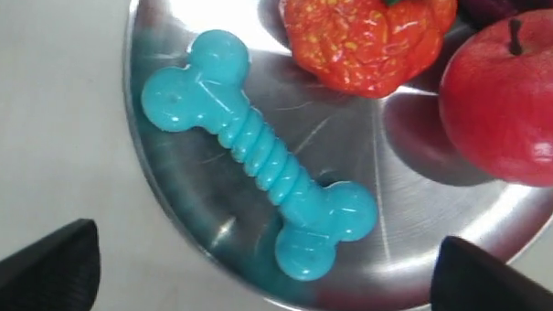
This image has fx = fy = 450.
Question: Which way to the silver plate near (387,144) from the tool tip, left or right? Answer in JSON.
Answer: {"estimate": "right"}

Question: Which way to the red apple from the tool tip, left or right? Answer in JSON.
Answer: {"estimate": "right"}

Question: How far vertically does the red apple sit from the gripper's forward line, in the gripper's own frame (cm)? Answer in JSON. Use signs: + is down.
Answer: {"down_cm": -3.0}

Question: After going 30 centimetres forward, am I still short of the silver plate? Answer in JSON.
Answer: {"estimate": false}

